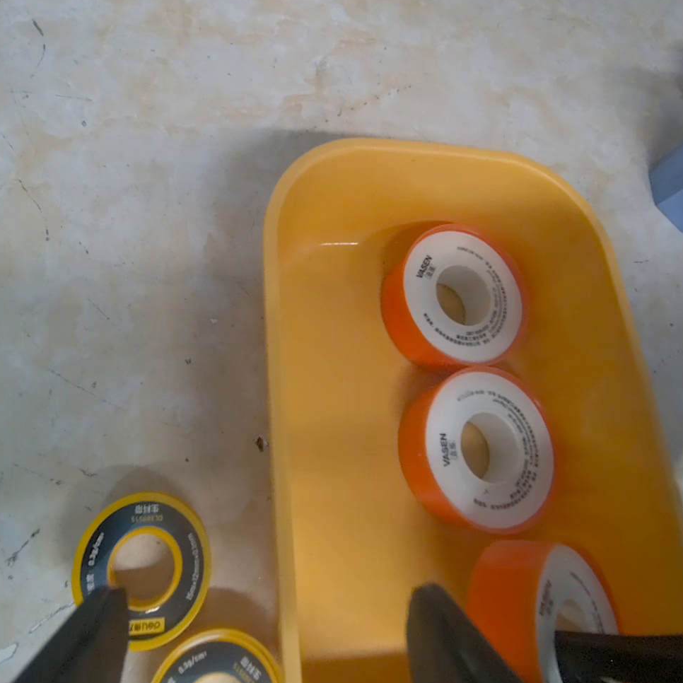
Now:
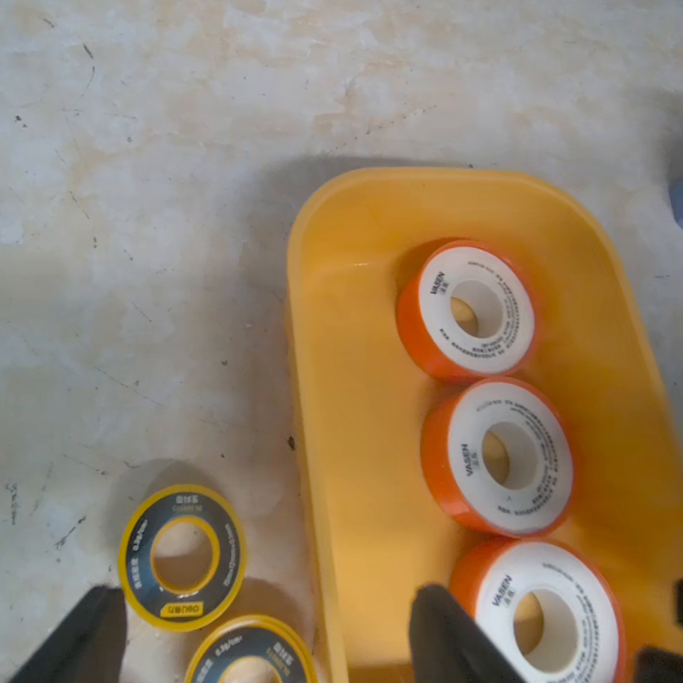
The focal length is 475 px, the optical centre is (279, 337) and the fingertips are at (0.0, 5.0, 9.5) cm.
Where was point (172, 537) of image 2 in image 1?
[132, 548]
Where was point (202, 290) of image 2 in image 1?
[164, 284]
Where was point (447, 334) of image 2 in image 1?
[431, 320]
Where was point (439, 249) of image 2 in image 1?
[426, 233]
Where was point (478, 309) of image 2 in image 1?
[464, 296]
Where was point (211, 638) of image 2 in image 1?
[174, 655]
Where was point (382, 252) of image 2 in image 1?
[365, 233]
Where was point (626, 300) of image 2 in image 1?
[615, 283]
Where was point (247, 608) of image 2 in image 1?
[212, 621]
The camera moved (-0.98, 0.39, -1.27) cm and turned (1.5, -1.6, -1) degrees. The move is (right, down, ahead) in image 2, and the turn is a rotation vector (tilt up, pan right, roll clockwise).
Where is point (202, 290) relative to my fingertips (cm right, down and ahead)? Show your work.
Match in image 1: (164, 284)
Lens distortion: small
With the camera's turn undone = (164, 284) rotated by (-1.5, 1.6, 1) degrees = (179, 295)
Disparity in x = 179 − 202 = -23 px
Pixels from centre = 179 − 279 = -100 px
Depth = (focal length × move right − pixels from centre × move ahead) / disparity = (475 × (-0.98) − (-100) × (-1.27)) / (-23) = (-465.5 − 127) / (-23) = -592.5 / (-23) = 25.8 cm
Right of the camera ≈ -4.2 cm
Down from the camera ≈ -2.4 cm
From the fingertips = (right, down, depth) − fingertips = (-4.2, -2.4, 25.8) − (0.0, 5.0, 9.5) = (-4.2, -7.4, 16.3) cm
Is that point where the fingertips would close? no
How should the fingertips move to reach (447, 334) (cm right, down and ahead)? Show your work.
Match in image 1: (431, 320)
Lens distortion: small, but non-square pixels can throw off triangulation
Estimated depth ≈ 23.6 cm
Right of the camera = (x − centre x) × depth / focal length = (447 − 279) × 23.6 / 475 = 8.3 cm
Down from the camera = (y − centre y) × depth / focal length = (334 − 337) × 23.6 / 475 = -0.1 cm
From the fingertips = (right, down, depth) − fingertips = (8.3, -0.1, 23.6) − (0.0, 5.0, 9.5) = (8.3, -5.1, 14.1) cm
Is that point where the fingertips would close? no
